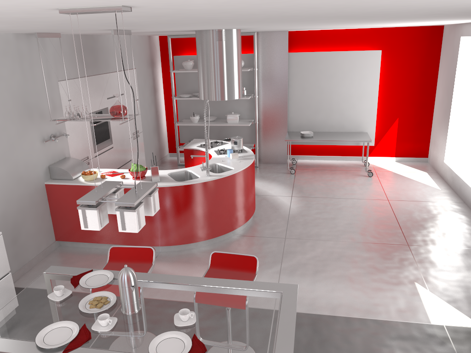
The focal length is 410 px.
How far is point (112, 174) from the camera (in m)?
5.210
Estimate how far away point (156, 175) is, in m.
4.837
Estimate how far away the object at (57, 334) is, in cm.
213.6
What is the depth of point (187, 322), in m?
2.218
